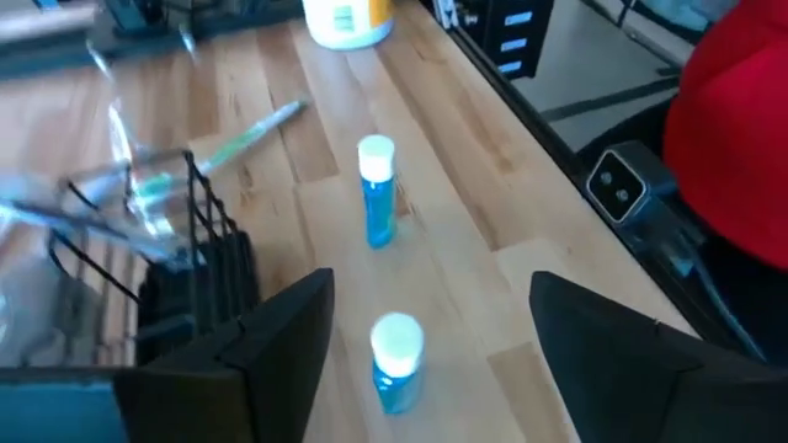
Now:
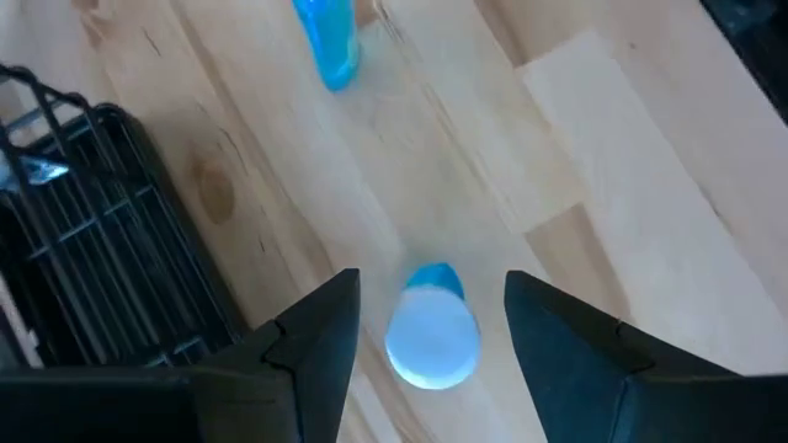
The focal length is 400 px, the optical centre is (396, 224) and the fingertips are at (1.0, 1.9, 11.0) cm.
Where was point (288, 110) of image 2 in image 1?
[343, 254]
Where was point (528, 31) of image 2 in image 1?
[503, 232]
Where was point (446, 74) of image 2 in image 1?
[446, 249]
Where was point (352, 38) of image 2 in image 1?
[391, 217]
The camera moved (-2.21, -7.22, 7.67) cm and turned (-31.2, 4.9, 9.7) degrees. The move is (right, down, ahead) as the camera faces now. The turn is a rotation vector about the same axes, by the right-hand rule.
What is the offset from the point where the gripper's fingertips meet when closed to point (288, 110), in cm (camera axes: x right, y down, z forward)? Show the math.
Match in image 1: (343, 254)
Lens distortion: small
Without the rotation = (343, 254) rotated by (31.2, -4.9, -9.7) degrees = (285, 34)
Shift in y = 34 - 110 = -76 px
Pixels from centre = 34 - 224 = -190 px
Depth = (focal length × move down - pixels from centre × move ahead) / shift = (400 × (-7.22) - (-190) × 7.67) / (-76) = (-2888 - (-1457.3)) / (-76) = -1430.7 / (-76) = 18.8 cm
Right of the camera = (x - centre x) × depth / focal length = (288 - 396) × 18.8 / 400 = -5.1 cm
Down from the camera = (y - centre y) × depth / focal length = (110 - 224) × 18.8 / 400 = -5.4 cm
From the fingertips = (right, down, depth) - fingertips = (-5.1, -5.4, 18.8) - (1.0, 1.9, 11.0) = (-6.1, -7.3, 7.8) cm
Between the fingers? no
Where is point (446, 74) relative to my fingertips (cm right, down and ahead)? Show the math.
Match in image 1: (446, 249)
Lens distortion: small
Without the rotation = (446, 249) rotated by (31.2, -4.9, -9.7) degrees = (399, 9)
Shift in y = 9 - 74 = -65 px
Pixels from centre = 9 - 224 = -215 px
Depth = (focal length × move down - pixels from centre × move ahead) / shift = (400 × (-7.22) - (-215) × 7.67) / (-65) = (-2888 - (-1649.05)) / (-65) = -1238.95 / (-65) = 19.1 cm
Right of the camera = (x - centre x) × depth / focal length = (446 - 396) × 19.1 / 400 = 2.4 cm
Down from the camera = (y - centre y) × depth / focal length = (74 - 224) × 19.1 / 400 = -7.2 cm
From the fingertips = (right, down, depth) - fingertips = (2.4, -7.2, 19.1) - (1.0, 1.9, 11.0) = (1.4, -9.1, 8.1) cm
Between the fingers? no
